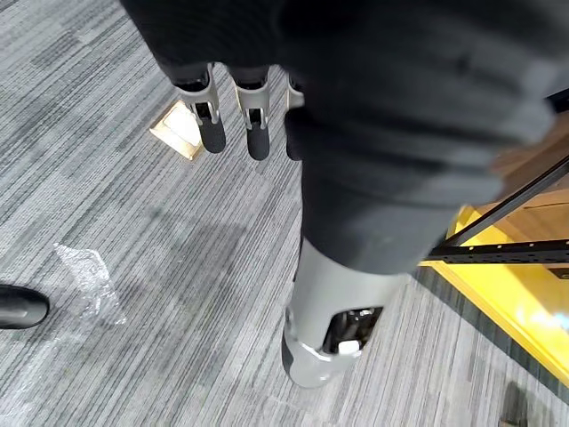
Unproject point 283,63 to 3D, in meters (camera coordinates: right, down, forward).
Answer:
(-0.002, -0.038, 0.065)

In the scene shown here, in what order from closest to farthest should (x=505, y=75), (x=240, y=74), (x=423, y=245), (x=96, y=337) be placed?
(x=505, y=75), (x=423, y=245), (x=240, y=74), (x=96, y=337)

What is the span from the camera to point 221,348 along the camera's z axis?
0.625 meters

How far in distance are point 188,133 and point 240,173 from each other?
16.9 centimetres

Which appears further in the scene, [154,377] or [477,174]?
[154,377]

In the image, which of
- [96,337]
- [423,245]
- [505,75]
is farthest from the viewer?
[96,337]

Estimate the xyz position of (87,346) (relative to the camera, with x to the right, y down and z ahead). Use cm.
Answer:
(-40.8, 24.9, 53.4)

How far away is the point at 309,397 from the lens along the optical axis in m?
0.688

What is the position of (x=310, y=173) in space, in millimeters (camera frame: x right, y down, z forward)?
(5, -12, 70)

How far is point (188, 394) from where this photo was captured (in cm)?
58.1

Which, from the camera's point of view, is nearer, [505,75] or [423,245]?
[505,75]

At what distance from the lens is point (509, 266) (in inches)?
30.79

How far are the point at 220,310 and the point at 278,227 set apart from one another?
256 mm

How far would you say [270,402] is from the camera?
2.114 feet

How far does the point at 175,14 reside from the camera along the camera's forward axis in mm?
71

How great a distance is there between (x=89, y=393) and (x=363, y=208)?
0.702 meters

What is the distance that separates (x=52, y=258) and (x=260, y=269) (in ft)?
1.422

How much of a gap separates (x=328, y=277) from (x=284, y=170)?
71.2 centimetres

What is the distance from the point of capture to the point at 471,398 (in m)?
0.867

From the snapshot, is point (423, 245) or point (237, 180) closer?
point (423, 245)

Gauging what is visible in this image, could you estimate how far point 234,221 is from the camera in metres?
0.693

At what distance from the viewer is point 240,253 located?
0.683m

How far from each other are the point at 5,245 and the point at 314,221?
72.4cm
